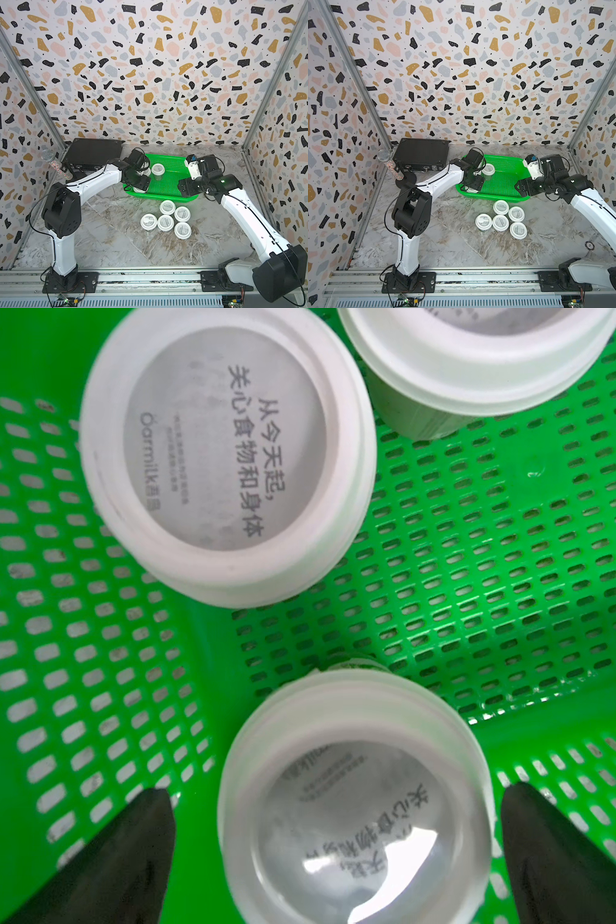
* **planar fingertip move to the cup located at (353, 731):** 4 millimeters to the right / 18 millimeters up
